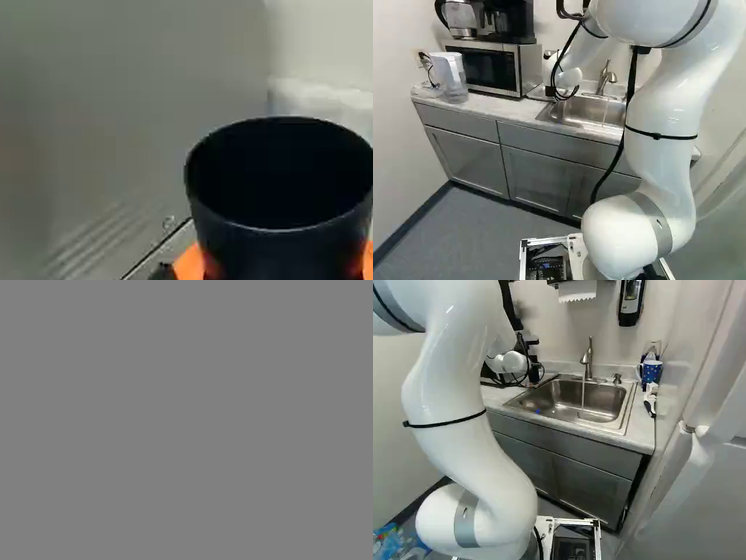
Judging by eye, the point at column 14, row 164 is 22 cm from the camera.
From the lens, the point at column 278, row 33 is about 43 cm away.
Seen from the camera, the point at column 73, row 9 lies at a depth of 23 cm.
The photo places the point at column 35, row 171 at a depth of 23 cm.
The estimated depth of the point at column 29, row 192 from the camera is 23 cm.
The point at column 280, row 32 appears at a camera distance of 42 cm.
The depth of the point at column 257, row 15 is 35 cm.
